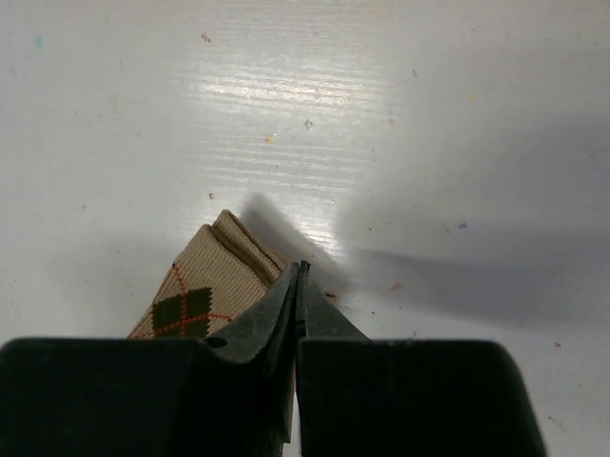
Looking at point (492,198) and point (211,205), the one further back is point (211,205).
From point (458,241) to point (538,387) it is eight centimetres.
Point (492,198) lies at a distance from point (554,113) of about four centimetres.
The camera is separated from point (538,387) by seventeen centimetres.
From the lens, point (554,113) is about fourteen centimetres away.
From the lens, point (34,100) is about twenty-one centimetres away.
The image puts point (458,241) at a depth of sixteen centimetres.
